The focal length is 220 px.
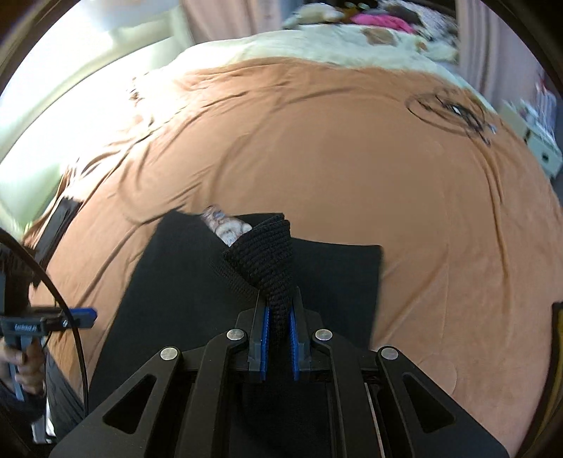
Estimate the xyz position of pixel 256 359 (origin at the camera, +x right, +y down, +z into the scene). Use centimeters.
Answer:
(-0.7, 4.4, 6.8)

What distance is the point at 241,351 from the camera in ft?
0.24

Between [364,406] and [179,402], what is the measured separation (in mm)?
59

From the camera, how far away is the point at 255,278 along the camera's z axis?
10.1 centimetres

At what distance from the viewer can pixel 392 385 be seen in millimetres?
51

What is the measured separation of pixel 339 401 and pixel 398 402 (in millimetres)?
18

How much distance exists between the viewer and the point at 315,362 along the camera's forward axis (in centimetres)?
6.8

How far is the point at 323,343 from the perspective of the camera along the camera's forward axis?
0.241ft

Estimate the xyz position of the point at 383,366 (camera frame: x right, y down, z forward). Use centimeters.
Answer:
(3.7, 4.6, 6.1)

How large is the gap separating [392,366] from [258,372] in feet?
0.15

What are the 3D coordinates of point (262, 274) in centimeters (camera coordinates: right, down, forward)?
(-0.7, 1.8, 10.1)

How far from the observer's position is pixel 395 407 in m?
0.04

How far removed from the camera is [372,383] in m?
0.06

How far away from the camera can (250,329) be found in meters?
0.08

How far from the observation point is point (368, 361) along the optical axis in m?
0.07
